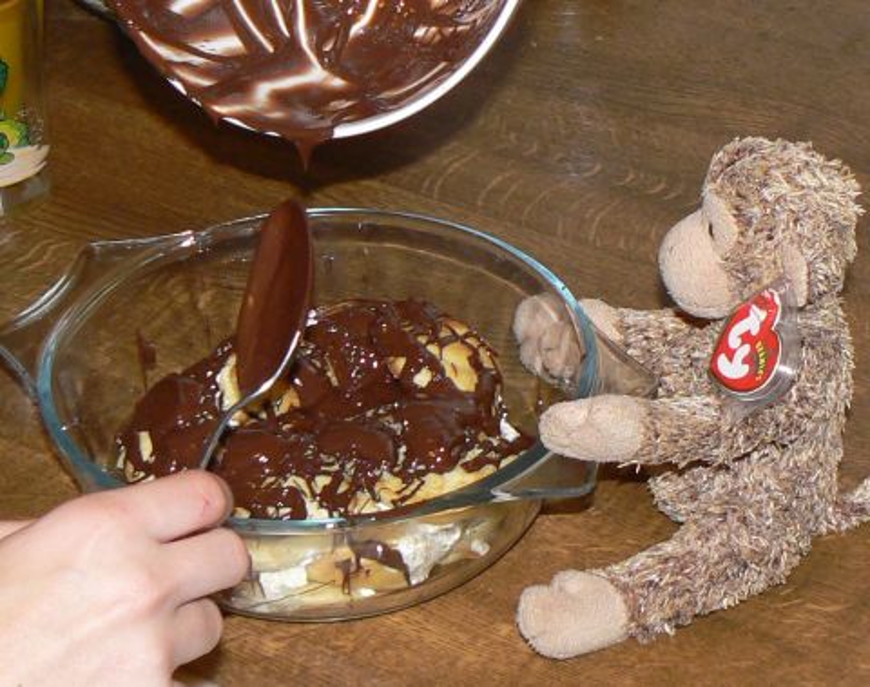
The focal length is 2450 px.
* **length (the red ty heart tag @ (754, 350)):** 4.1cm
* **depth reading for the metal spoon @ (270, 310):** 95.9cm
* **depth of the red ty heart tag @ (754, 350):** 90.5cm
